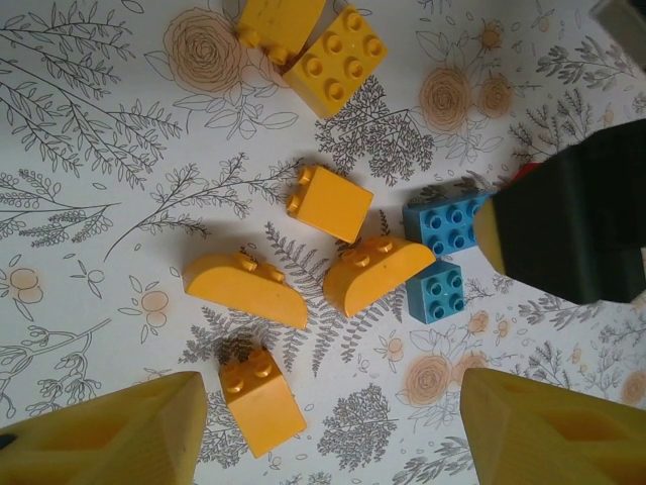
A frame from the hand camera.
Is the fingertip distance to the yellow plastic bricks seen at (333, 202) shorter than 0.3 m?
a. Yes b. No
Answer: a.
